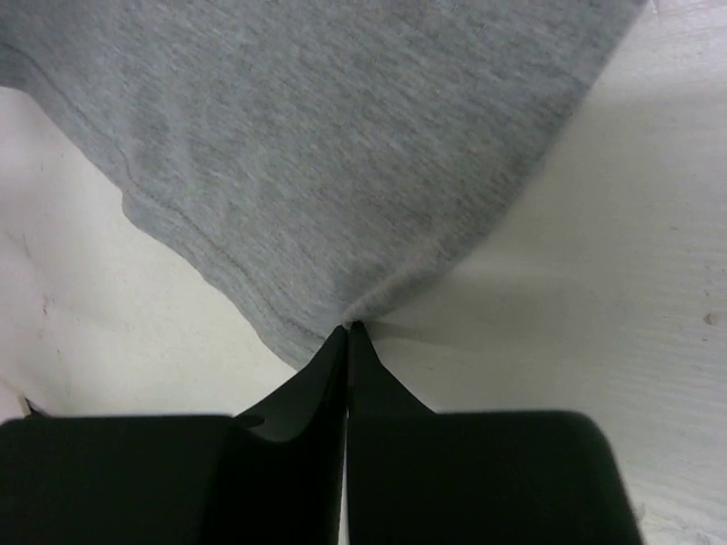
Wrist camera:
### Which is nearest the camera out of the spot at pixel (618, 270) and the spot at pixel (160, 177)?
It's the spot at pixel (618, 270).

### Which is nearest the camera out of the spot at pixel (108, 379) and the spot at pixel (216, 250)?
It's the spot at pixel (216, 250).

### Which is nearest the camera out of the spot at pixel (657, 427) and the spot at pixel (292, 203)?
It's the spot at pixel (657, 427).

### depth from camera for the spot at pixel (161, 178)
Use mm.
About 183 mm from the camera.

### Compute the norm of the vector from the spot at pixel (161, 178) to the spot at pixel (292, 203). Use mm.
Estimated: 72 mm.

